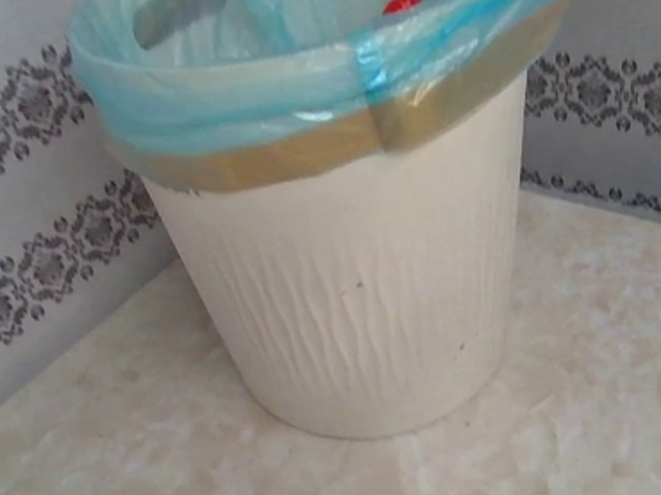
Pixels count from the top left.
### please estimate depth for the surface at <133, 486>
roughly 50.0 cm

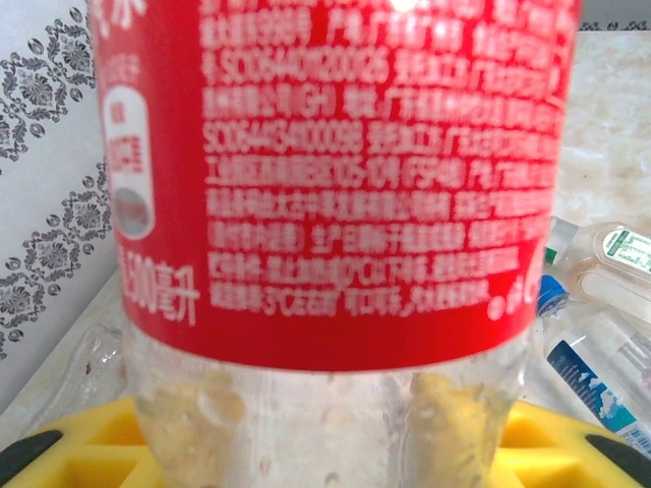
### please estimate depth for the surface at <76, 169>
roughly 45.7 cm

